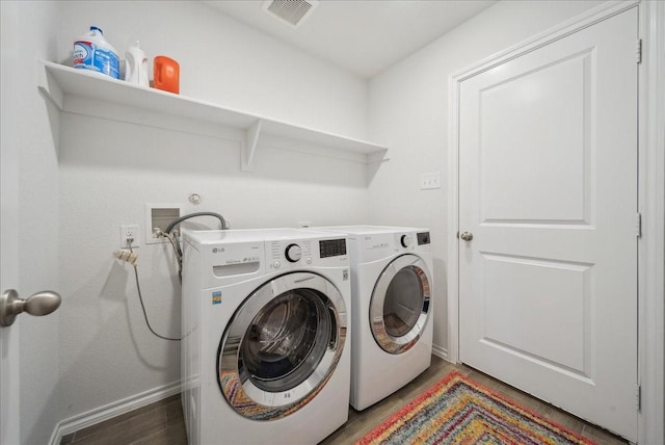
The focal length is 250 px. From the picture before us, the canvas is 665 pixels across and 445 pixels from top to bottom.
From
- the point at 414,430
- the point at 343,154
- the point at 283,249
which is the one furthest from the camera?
the point at 343,154

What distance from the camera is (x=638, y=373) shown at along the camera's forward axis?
114cm

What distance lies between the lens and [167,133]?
147 centimetres

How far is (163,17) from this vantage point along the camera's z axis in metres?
1.47

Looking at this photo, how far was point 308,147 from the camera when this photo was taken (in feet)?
6.72

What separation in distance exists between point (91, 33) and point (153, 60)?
268mm

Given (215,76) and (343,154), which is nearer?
(215,76)

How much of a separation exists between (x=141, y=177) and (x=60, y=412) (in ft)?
3.91

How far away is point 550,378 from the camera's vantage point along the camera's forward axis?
54.8 inches

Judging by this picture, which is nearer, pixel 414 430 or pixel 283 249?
pixel 283 249

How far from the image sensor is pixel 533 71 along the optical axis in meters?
1.44

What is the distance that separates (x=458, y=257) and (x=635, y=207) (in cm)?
86

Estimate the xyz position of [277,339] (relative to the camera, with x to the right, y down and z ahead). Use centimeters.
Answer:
(-25, 54, 116)

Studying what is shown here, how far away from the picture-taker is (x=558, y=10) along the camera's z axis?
1.34m

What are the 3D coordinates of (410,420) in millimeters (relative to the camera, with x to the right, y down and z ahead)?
(401, 1012, 1292)

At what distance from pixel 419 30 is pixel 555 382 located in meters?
2.37

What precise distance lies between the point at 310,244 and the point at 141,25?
5.13ft

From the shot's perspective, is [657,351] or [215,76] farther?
[215,76]

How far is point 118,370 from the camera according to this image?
1.35 metres

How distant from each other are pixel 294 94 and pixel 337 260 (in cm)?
150

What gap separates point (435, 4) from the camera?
1592 mm

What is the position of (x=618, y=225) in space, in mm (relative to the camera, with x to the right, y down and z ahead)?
(1347, 12, 1188)

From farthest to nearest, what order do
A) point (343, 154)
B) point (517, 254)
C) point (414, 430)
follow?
point (343, 154)
point (517, 254)
point (414, 430)
